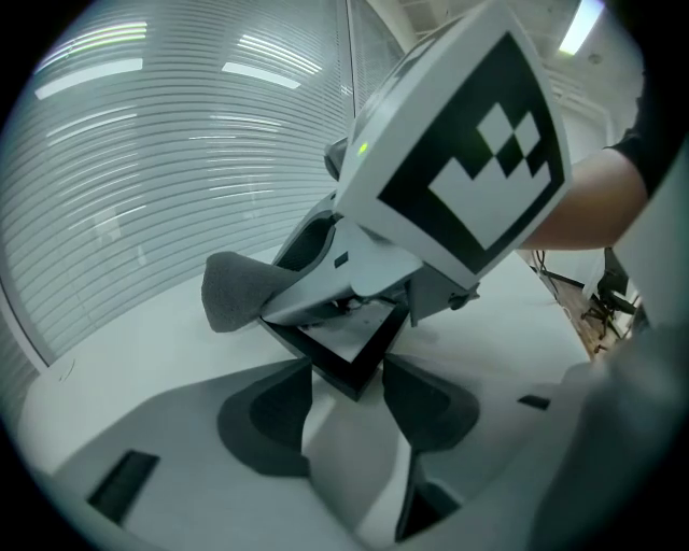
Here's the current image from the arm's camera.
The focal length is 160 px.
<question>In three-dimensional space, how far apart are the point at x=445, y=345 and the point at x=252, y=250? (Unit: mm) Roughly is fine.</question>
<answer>445 mm</answer>
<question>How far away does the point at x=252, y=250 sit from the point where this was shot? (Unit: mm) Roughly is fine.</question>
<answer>394 mm</answer>
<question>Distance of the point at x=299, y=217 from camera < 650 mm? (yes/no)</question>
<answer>yes</answer>
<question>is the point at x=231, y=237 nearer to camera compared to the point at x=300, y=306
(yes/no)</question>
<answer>no</answer>
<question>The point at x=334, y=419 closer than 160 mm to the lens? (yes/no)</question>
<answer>yes</answer>
